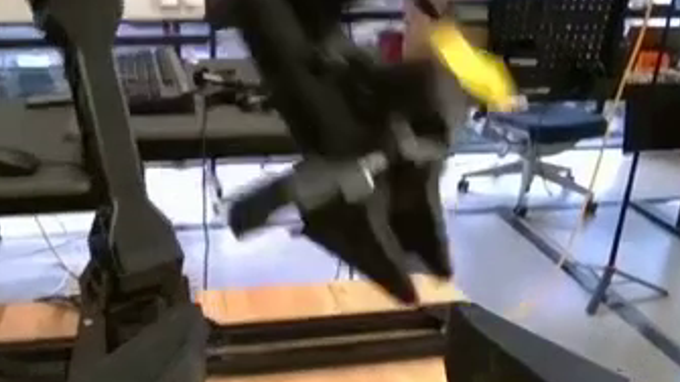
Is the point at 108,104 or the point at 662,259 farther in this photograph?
the point at 662,259

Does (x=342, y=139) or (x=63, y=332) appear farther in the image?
(x=63, y=332)

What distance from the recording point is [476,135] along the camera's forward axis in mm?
3719

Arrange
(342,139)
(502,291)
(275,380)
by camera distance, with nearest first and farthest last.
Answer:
(342,139) → (275,380) → (502,291)

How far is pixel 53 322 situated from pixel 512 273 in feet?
7.719

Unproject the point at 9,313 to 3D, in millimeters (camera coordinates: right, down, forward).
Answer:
(-389, 144, 732)

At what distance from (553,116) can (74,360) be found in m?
3.114

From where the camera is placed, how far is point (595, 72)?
240.8cm

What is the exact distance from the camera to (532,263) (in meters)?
2.935

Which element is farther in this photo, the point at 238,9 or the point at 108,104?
the point at 108,104

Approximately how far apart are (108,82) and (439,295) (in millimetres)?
467

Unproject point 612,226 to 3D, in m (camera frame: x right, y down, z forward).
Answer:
(1.285, 0.173, 3.270)

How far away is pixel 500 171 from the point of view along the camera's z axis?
3.645 meters

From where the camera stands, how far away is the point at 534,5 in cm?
224.0

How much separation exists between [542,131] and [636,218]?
2.205 ft

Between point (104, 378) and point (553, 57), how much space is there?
2.425m

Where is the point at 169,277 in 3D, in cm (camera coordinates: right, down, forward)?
(-16.3, 8.2, 61.2)

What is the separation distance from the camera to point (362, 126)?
373 mm

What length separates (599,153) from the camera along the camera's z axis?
3.652 metres

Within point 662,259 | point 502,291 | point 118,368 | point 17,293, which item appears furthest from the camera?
point 662,259

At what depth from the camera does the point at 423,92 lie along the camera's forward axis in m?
0.353

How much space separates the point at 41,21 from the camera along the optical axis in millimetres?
549

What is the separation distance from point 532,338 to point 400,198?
1.052 ft
